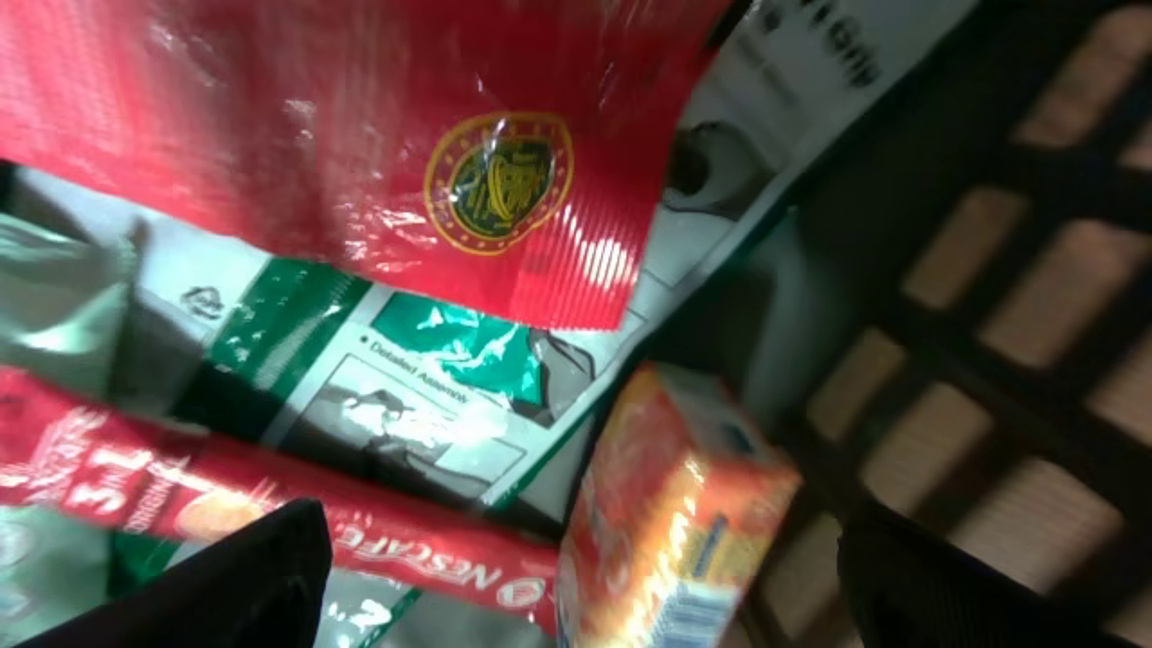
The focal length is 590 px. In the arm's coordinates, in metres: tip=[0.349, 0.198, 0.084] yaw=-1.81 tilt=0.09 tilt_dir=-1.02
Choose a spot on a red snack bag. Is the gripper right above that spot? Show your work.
Red snack bag: pixel (418, 141)
Spot straight below the gripper: (563, 386)
Error right in the picture ≈ -0.025 m
Error up in the picture ≈ 0.059 m
Picture right, in the arm's axes = (cos(yaw), sin(yaw)) = (cos(-1.81), sin(-1.81)) = (-0.237, -0.972)
Picture up, in the arm's axes = (-sin(yaw), cos(yaw)) = (0.972, -0.237)
Move = error right × picture right + error up × picture up = -0.025 × (-0.237, -0.972) + 0.059 × (0.972, -0.237) = (0.063, 0.010) m
Goal = tip + move = (0.349, 0.198) + (0.063, 0.010) = (0.412, 0.208) m
Distance to move = √(0.063² + 0.010²) = 0.064 m
Lined up (within 0.02 m)? 0.064 ≥ 0.02, so no
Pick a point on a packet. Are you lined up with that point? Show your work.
Packet: pixel (690, 486)
Spot straight below the gripper: (563, 386)
Error right in the picture ≈ 0.021 m
Error up in the picture ≈ 0.002 m
Picture right, in the arm's axes = (cos(yaw), sin(yaw)) = (cos(-1.81), sin(-1.81)) = (-0.237, -0.972)
Picture up, in the arm's axes = (-sin(yaw), cos(yaw)) = (0.972, -0.237)
Move = error right × picture right + error up × picture up = 0.021 × (-0.237, -0.972) + 0.002 × (0.972, -0.237) = (-0.003, -0.021) m
Goal = tip + move = (0.349, 0.198) + (-0.003, -0.021) = (0.346, 0.177) m
Distance to move = √((-0.003)² + (-0.021)²) = 0.021 m
Lined up (within 0.02 m)? 0.021 ≥ 0.02, so no
